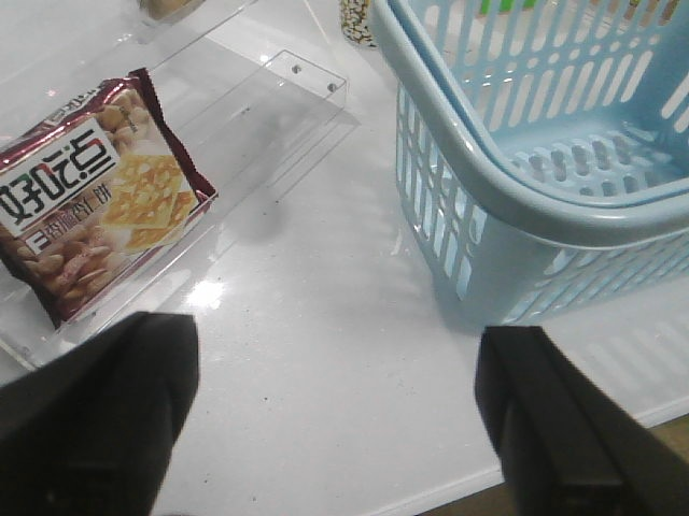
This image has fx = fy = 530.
At what distance from the camera does the maroon-edged cracker packet at pixel 92,200 appear, in m?
=> 0.343 m
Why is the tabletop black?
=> The tabletop is not black; it is white or pale grey.
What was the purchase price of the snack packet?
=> The purchase price cannot be determined from the photo.
What distance is pixel 162,292 from the camera at, in m?
=> 0.396 m
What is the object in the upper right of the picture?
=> A light blue plastic basket.
